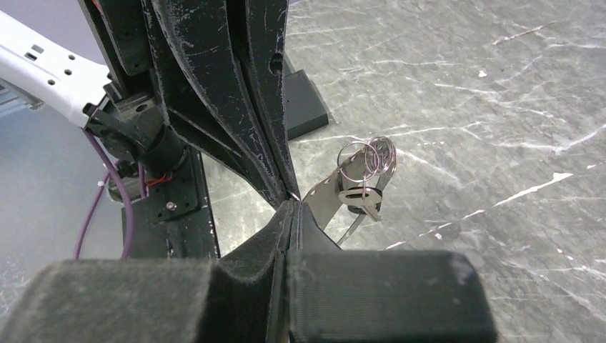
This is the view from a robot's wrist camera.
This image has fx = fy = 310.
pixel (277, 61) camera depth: 0.13 m
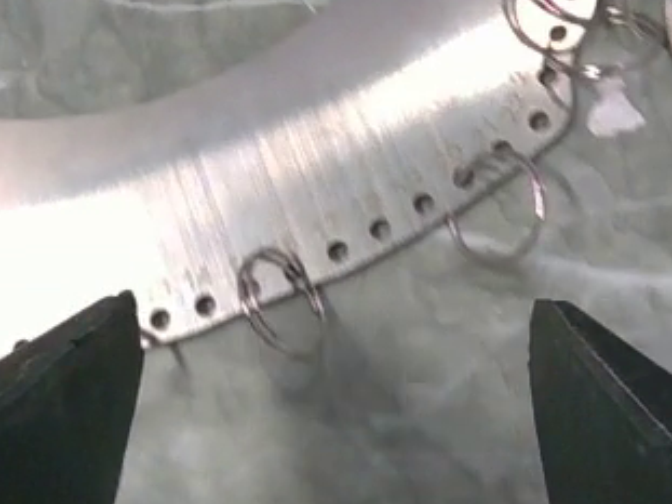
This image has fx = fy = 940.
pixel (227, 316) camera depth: 0.19 m
